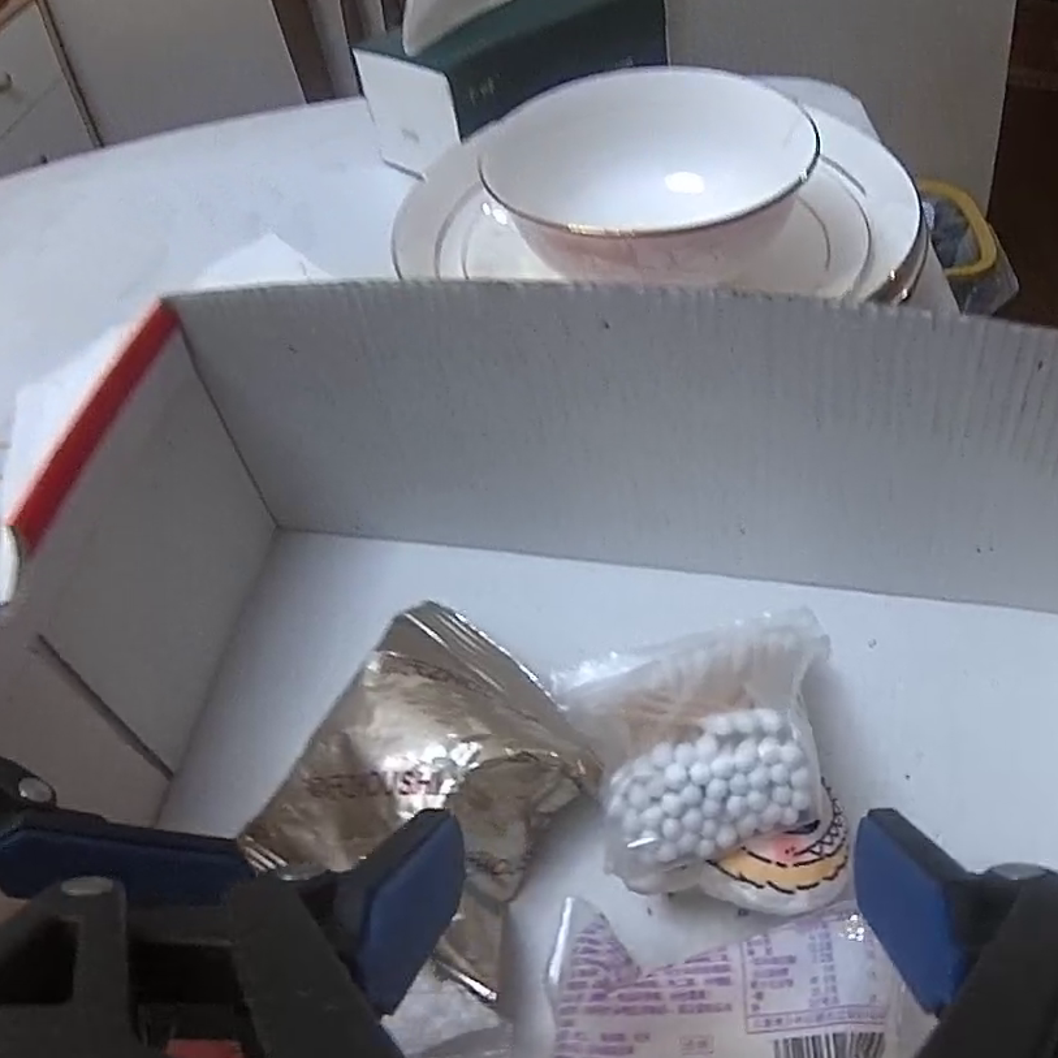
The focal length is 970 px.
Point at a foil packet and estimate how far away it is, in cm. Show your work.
Position in the image: (441, 721)
Endpoints: (325, 717), (533, 847)
Apparent span = √((533 - 325)² + (847 - 717)²) = 245 px
Actual span ≈ 6.4 cm
Distance from the camera = focal length · actual span / apparent span = 970 · 6.4 / 245 = 25.3 cm
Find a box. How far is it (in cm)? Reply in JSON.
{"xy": [543, 39], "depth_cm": 41.7}
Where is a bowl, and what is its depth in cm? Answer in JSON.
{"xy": [666, 175], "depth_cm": 33.6}
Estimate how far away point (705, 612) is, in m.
0.298
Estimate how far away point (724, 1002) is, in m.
0.189
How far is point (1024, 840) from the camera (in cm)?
25.0
